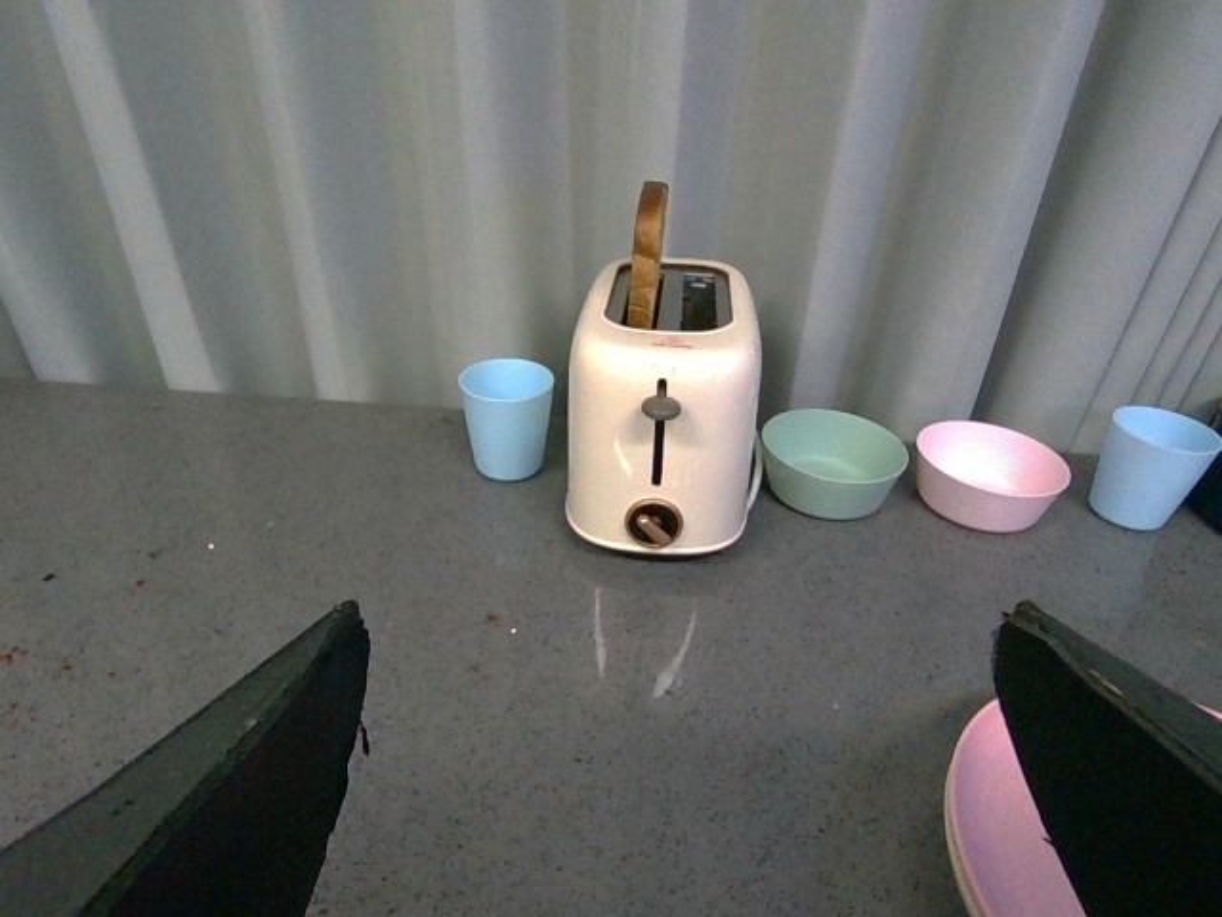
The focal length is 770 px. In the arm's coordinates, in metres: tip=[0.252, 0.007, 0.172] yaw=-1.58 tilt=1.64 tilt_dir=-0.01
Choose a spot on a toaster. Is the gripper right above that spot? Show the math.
Toaster: pixel (663, 396)
Going straight down, the gripper lands: below the picture
Offset right in the picture ≈ 0.027 m
Offset up in the picture ≈ 0.357 m
Picture right, in the arm's axes = (cos(yaw), sin(yaw)) = (cos(-1.58), sin(-1.58)) = (-0.009, -1.000)
Picture up, in the arm's axes = (-sin(yaw), cos(yaw)) = (1.000, -0.009)
Move = offset right × picture right + offset up × picture up = 0.027 × (-0.009, -1.000) + 0.357 × (1.000, -0.009) = (0.357, -0.030) m
Goal = tip + move = (0.252, 0.007) + (0.357, -0.030) = (0.609, -0.023) m
Length of the move = √(0.357² + (-0.030)²) = 0.358 m
Lined up (within 0.02 m)? 0.358 ≥ 0.02, so no
